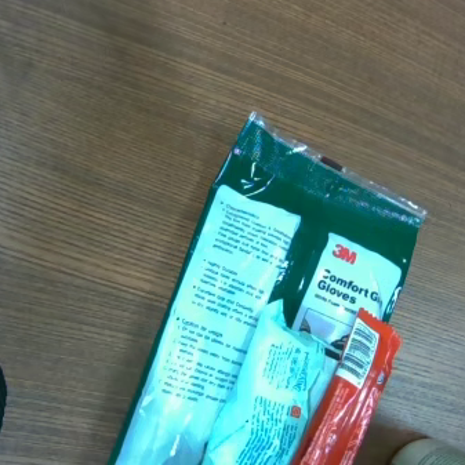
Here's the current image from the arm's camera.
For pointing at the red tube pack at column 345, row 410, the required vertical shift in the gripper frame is down.
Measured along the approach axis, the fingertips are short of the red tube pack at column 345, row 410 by 8 cm.
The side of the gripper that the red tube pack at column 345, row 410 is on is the right.
